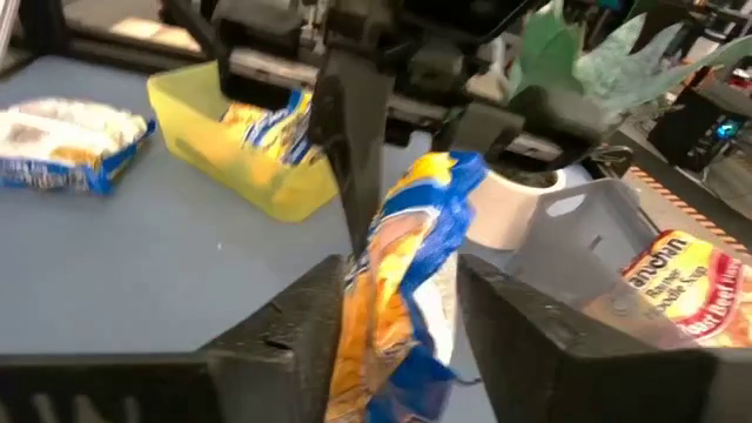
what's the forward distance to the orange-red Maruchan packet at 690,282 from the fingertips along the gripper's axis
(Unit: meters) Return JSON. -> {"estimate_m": 0.162}
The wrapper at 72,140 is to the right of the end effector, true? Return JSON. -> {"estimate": false}
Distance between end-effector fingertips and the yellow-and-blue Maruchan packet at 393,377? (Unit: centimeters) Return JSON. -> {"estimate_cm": 2.7}
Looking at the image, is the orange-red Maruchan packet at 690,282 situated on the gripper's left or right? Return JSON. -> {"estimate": "right"}
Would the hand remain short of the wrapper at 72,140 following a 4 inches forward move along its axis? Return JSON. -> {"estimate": true}
